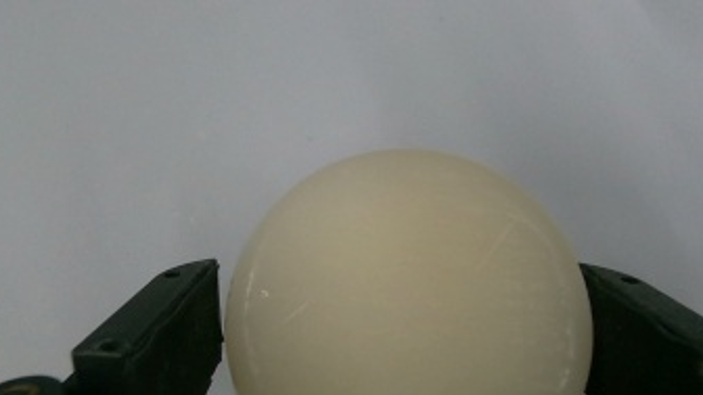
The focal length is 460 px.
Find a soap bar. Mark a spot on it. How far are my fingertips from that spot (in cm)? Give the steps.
Where the fingertips would meet: at (382, 277), depth: about 11.2 cm
Soap bar: at (406, 322), depth: about 7.8 cm
Ahead = object depth - fingertip depth = 7.8 - 11.2 = -3.4 cm
Right of the fingertips: about 0.2 cm
Down from the fingertips: about 0.6 cm
Distance = sqrt(ahead^2 + right^2 + down^2) = sqrt((-3.4)^2 + 0.2^2 + 0.6^2) = 3.5 cm
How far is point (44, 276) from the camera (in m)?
0.122
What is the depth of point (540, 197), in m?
0.116
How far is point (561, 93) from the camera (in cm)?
12.2
